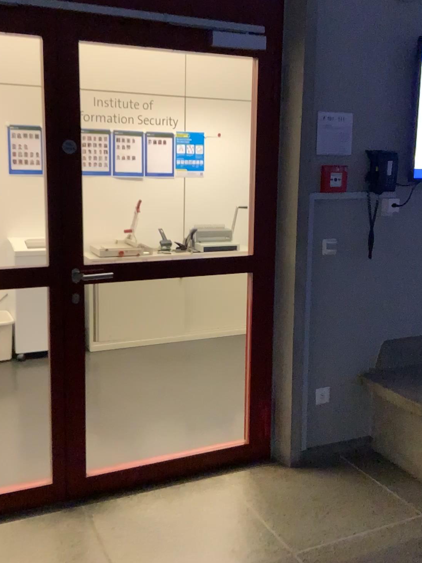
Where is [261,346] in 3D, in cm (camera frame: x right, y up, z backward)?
(26, -33, -317)

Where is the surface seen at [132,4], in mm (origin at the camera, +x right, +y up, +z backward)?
(-339, 1197, -2580)

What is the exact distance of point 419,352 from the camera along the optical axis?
3468mm

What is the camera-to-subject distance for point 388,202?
322 centimetres

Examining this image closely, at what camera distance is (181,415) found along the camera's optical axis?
153 inches

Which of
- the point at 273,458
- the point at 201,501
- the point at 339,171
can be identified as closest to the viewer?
the point at 201,501

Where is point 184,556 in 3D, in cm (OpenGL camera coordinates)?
(-11, -109, -248)

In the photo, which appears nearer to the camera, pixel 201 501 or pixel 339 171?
pixel 201 501

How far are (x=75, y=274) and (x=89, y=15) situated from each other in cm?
111

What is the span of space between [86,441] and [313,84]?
87.2 inches

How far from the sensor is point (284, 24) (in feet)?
9.37

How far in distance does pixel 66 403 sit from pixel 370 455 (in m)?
1.64

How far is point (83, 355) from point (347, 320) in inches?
55.1

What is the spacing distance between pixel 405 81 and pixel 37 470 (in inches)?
109

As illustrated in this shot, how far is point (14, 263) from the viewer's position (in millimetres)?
2591

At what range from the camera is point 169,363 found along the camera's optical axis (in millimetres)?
4785

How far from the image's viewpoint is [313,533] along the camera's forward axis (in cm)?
265

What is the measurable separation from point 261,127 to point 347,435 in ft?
5.70

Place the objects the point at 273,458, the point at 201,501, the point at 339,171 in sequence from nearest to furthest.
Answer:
the point at 201,501
the point at 339,171
the point at 273,458

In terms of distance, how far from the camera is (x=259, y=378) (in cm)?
321

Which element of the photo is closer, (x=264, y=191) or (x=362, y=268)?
(x=264, y=191)

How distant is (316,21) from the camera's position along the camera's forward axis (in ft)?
9.43
